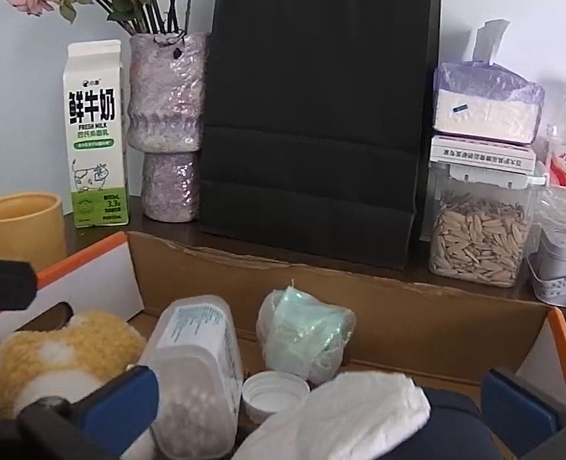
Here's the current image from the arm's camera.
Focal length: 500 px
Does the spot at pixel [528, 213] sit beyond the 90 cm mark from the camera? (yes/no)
no

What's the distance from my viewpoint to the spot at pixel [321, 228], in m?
0.544 m

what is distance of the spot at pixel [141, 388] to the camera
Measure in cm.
11.5 cm

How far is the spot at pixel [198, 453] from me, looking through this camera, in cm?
22.8 cm

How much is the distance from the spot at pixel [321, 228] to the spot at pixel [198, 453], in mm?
345 mm

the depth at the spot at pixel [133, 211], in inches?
26.6 in

